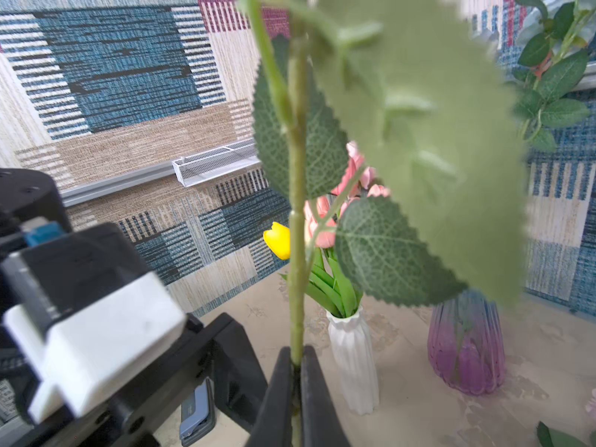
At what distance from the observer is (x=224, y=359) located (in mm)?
173

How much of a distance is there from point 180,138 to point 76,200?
0.26 meters

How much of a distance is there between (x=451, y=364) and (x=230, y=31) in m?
0.86

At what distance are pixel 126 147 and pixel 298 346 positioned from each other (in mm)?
695

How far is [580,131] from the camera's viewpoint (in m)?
0.41

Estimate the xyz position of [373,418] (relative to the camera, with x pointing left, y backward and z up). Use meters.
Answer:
(-0.119, -0.397, -0.286)

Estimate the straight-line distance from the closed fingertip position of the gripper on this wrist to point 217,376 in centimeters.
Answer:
12.1

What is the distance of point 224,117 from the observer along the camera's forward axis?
71.2 centimetres

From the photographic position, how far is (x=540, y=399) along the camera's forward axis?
369 mm

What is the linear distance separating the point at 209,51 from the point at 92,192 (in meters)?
0.44

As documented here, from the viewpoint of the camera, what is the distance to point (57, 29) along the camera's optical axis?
1.644ft

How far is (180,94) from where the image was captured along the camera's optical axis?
2.101ft

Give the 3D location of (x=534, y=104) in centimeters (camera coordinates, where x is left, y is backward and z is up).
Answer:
(-29.9, -31.7, 14.0)

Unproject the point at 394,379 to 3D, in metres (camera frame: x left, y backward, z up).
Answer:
(-0.169, -0.441, -0.253)

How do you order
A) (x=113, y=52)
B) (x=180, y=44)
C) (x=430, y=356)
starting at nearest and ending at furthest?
(x=430, y=356) < (x=113, y=52) < (x=180, y=44)

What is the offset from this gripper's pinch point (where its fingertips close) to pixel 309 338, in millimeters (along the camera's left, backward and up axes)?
(-25, -466, -189)

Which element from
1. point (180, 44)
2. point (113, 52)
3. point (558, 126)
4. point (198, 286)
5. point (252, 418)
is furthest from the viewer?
point (198, 286)

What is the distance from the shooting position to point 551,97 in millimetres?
307

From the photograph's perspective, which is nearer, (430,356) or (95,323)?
(95,323)

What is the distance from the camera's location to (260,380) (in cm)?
16.8

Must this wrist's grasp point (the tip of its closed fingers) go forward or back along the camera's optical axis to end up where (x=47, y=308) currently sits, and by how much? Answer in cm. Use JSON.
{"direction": "back", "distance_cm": 1.8}

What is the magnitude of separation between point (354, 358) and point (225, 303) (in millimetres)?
501

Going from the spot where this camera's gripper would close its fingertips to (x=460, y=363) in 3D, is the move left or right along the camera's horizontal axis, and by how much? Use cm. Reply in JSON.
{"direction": "right", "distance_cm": 25.4}

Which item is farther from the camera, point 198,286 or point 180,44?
point 198,286

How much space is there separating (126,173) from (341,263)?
665 millimetres

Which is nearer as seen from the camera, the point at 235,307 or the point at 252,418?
the point at 252,418

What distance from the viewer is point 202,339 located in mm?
170
